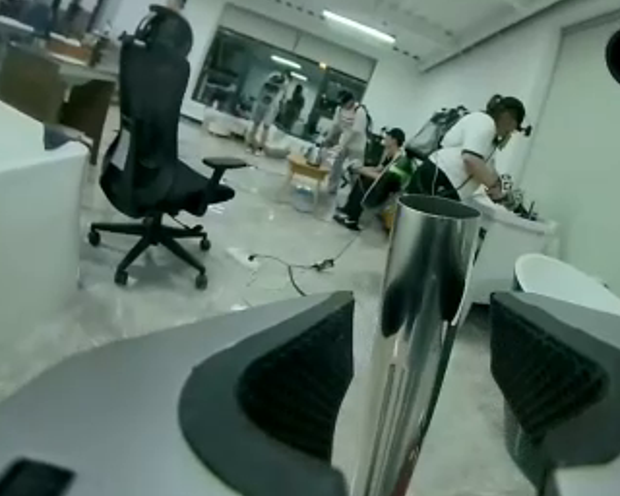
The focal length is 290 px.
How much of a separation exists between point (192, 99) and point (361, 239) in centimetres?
404.4

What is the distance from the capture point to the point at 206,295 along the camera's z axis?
1.51 meters

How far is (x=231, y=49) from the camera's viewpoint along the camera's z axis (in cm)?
434.9

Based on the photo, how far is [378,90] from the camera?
415.4cm

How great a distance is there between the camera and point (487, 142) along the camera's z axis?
1.21 metres

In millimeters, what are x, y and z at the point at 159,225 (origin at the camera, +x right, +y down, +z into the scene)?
(-765, -79, 1568)

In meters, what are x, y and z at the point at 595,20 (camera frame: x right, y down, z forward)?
(2.155, -1.703, 1.056)

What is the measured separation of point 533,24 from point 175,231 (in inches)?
135.61

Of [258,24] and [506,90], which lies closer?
[506,90]

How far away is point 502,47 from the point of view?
2.20 metres

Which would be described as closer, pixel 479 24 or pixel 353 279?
pixel 353 279

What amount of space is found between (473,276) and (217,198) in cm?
145.7

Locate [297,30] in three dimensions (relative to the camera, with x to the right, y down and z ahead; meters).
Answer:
(-0.462, -3.429, 4.059)

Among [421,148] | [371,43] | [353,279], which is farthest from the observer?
[371,43]

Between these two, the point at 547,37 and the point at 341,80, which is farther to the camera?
the point at 341,80

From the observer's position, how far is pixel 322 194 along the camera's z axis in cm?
383.1

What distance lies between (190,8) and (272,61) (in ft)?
5.83

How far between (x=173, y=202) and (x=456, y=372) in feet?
4.89

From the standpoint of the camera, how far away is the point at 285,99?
455.1cm

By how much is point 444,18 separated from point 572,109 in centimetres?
263.6

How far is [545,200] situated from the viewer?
169.7 cm

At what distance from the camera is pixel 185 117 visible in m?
4.99

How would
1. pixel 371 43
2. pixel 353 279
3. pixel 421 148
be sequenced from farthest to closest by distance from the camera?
pixel 371 43 → pixel 353 279 → pixel 421 148
